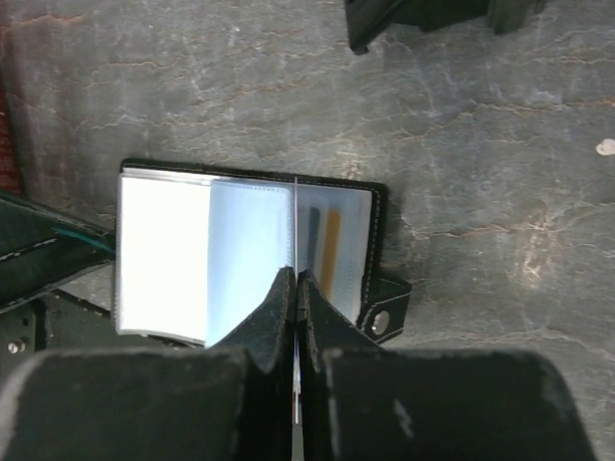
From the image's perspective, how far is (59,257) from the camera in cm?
20.8

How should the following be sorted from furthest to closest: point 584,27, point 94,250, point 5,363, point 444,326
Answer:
point 5,363
point 94,250
point 444,326
point 584,27

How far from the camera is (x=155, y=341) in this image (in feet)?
0.81

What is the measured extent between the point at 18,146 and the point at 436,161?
0.28 m

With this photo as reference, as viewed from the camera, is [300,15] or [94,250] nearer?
[300,15]

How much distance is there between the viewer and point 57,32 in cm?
24.9

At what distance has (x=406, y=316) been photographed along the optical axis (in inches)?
7.32

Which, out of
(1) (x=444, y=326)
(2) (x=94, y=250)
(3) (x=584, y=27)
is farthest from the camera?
(2) (x=94, y=250)

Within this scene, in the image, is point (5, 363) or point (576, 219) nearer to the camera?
point (576, 219)

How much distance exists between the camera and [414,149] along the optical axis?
175 mm

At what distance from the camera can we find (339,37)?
18.2 cm

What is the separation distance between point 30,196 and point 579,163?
0.33 metres

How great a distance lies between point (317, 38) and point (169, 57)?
8.9 cm

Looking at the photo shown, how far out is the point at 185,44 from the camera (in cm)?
21.4

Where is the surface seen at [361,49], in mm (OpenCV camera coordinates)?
(21, -69, 150)

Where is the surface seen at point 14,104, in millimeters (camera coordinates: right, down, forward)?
(-207, -89, 273)

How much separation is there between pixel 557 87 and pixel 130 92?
0.22 m

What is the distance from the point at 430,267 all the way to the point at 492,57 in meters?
0.09

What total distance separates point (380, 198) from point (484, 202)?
0.146ft

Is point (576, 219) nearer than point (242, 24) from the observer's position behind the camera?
Yes

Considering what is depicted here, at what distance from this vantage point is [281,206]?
17.5cm

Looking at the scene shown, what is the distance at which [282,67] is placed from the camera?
0.637 ft

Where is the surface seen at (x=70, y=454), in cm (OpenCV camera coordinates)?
(-1.8, 1.7, 2.9)
